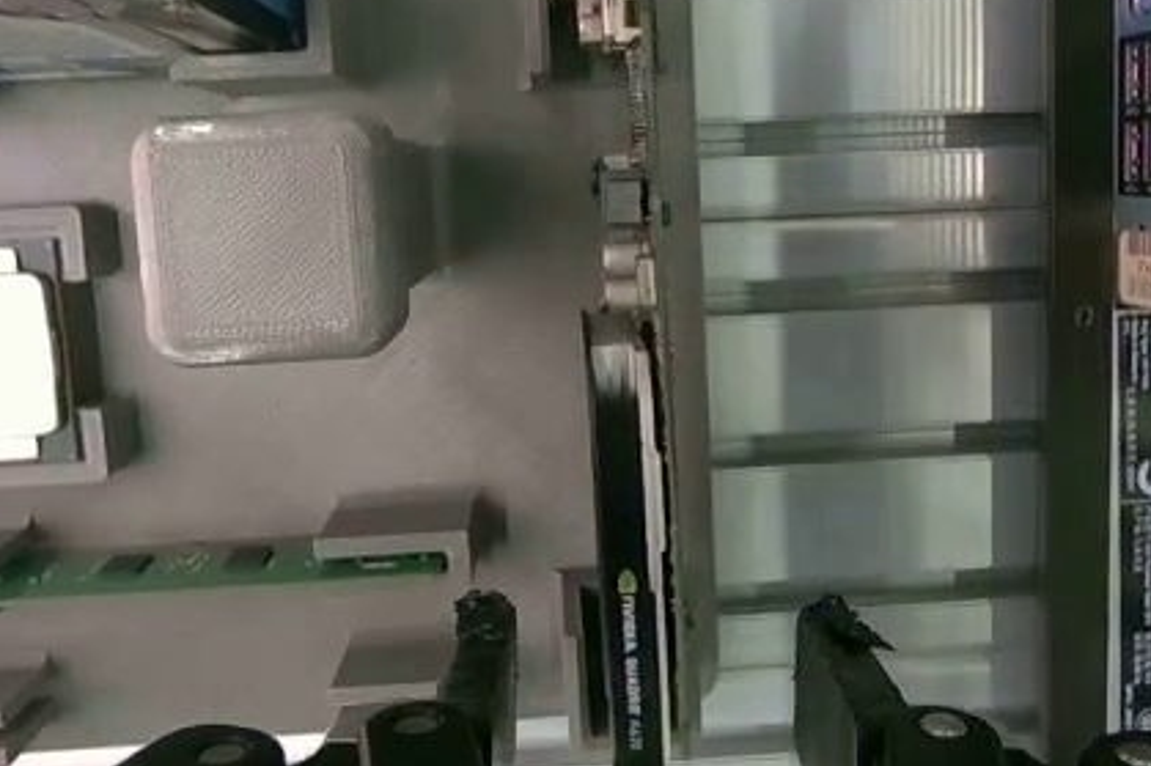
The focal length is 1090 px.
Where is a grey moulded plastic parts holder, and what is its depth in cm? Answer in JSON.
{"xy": [278, 221], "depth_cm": 12.1}
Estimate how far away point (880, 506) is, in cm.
28.3
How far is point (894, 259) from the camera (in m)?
0.28
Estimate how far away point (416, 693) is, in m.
0.25
